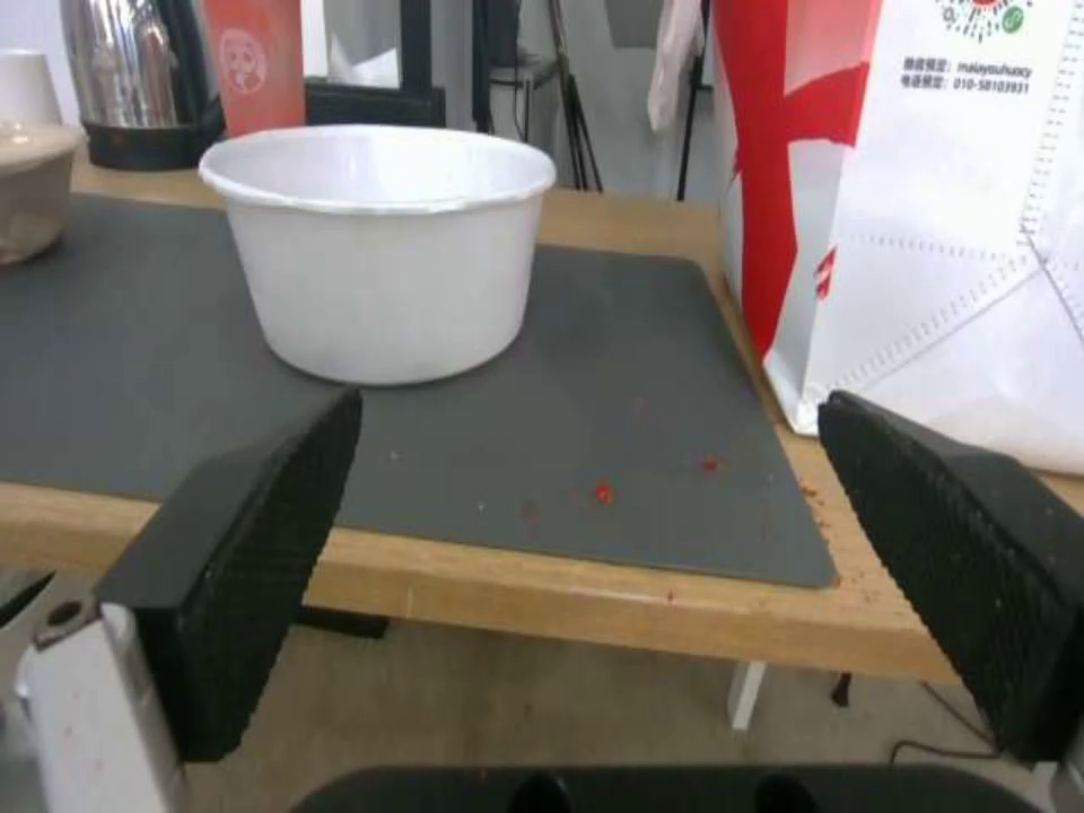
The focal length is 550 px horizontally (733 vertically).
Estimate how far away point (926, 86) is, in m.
0.276
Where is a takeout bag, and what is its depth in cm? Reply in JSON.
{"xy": [903, 203], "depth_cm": 29.1}
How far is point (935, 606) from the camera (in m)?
0.089
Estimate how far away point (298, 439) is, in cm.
9.5
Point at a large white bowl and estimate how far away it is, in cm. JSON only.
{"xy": [378, 242], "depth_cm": 29.4}
